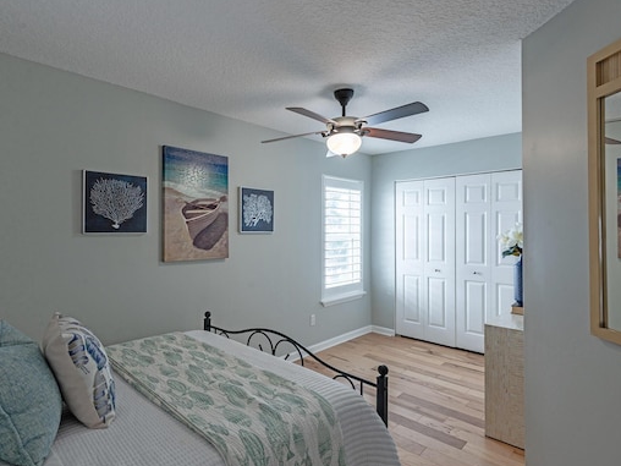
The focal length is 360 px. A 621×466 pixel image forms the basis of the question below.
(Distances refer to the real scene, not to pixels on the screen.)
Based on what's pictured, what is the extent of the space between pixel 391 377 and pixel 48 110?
12.0 ft

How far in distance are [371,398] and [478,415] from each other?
32.6 inches

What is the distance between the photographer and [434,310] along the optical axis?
15.7 feet

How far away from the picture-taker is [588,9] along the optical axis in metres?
1.73

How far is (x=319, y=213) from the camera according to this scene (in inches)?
174

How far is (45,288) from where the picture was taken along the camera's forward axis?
7.45 feet

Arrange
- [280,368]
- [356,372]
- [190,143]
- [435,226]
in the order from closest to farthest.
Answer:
[280,368]
[190,143]
[356,372]
[435,226]

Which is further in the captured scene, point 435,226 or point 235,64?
point 435,226

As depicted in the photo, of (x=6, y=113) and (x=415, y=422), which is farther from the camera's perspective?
(x=415, y=422)

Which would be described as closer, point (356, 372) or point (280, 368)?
point (280, 368)

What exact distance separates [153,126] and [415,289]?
3738 millimetres

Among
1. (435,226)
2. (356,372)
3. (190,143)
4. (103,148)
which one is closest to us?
(103,148)

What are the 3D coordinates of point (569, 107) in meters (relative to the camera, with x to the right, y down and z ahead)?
(1.21, -0.59, 1.82)

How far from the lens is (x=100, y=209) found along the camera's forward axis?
2.52 m

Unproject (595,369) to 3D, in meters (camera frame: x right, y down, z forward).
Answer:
(1.22, 0.59, 1.67)

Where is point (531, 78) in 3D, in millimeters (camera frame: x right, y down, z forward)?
(1197, -841, 2098)

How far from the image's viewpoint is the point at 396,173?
5.05m

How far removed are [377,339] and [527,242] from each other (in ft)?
10.3

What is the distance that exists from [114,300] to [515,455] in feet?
9.66

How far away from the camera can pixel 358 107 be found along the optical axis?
3224mm

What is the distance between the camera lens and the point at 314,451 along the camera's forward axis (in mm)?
1489

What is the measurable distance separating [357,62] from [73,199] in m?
2.12

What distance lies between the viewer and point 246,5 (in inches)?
69.0
